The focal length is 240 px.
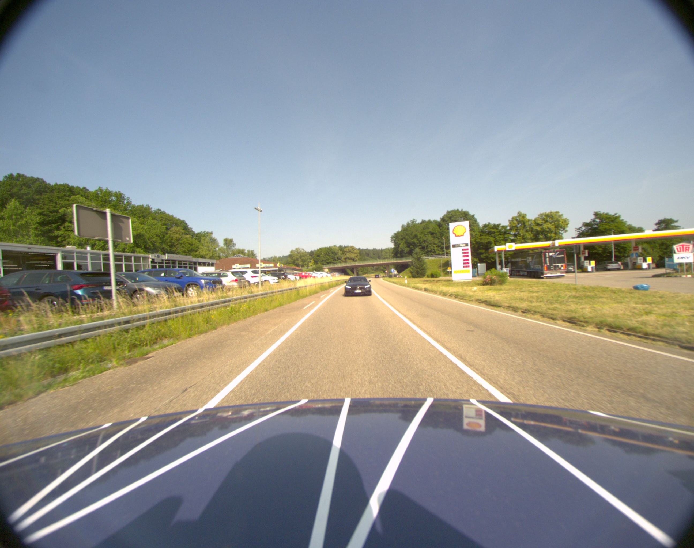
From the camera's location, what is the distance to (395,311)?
9.71 m

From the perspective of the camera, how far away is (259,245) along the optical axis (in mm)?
16913

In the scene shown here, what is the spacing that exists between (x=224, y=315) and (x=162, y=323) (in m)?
2.45

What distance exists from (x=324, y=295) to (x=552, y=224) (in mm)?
64856

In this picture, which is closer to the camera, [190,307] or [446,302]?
[190,307]

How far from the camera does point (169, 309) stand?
7.28 meters

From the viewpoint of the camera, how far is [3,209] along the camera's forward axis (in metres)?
64.0

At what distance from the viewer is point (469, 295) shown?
43.7 ft

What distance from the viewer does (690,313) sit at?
20.4ft

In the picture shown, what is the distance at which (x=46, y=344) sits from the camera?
442 cm

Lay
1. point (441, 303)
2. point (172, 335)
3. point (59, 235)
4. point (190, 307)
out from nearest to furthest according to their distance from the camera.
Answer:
point (172, 335) → point (190, 307) → point (441, 303) → point (59, 235)

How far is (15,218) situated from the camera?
54.0 m

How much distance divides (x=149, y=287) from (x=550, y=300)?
1625 centimetres

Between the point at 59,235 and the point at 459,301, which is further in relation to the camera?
the point at 59,235

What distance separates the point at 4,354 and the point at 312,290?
17119 millimetres

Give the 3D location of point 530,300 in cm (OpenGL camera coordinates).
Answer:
(768, -98, -1029)

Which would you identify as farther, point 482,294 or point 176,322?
point 482,294

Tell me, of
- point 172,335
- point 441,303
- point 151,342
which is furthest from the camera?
point 441,303

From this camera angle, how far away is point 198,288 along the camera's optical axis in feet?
42.1

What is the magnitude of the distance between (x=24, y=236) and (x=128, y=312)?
82698 mm

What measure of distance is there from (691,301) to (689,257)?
22083 mm

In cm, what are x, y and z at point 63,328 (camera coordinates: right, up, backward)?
(-599, -108, -513)

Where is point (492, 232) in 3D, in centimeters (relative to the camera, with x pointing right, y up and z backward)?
(4005, 1231, -6780)
